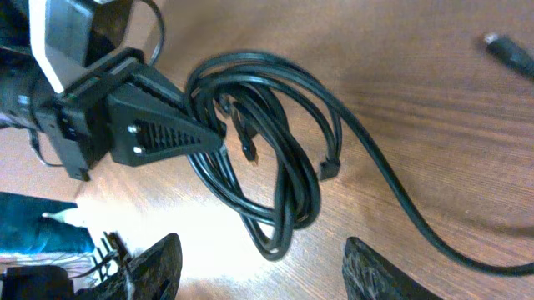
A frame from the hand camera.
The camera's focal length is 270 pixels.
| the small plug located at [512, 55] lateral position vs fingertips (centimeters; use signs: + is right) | 18.5 |
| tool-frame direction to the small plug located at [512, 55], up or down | up |
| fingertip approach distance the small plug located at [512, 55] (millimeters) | 143 |
